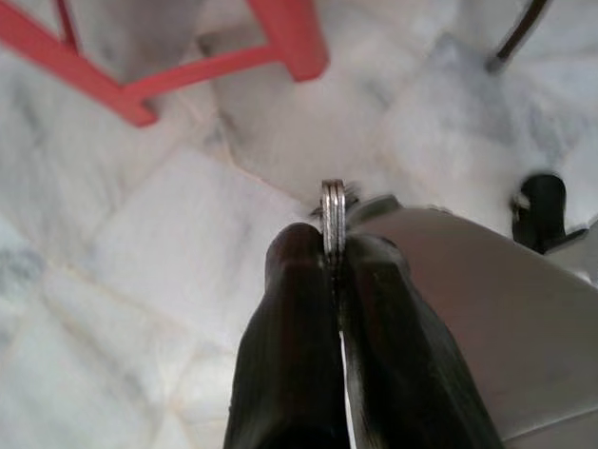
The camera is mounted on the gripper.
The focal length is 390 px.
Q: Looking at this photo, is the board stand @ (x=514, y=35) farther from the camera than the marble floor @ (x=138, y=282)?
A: No
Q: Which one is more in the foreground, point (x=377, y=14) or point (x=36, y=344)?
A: Point (x=377, y=14)
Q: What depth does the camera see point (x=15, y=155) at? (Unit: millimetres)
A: 666 mm
